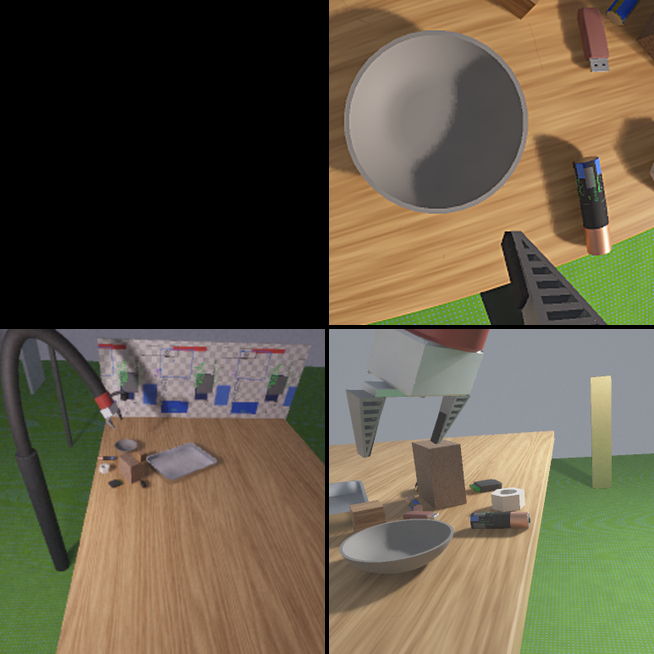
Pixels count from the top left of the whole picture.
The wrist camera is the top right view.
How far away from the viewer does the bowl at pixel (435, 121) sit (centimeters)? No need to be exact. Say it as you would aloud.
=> Twenty-three centimetres
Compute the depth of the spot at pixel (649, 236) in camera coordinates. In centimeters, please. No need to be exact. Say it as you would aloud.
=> One hundred twenty centimetres
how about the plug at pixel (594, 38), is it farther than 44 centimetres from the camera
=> No
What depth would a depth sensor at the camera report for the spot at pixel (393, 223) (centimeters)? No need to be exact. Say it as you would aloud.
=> Twenty-three centimetres
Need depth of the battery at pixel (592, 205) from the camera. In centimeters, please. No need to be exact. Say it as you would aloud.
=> Twenty-four centimetres
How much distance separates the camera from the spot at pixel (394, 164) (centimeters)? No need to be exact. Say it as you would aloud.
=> Twenty-two centimetres
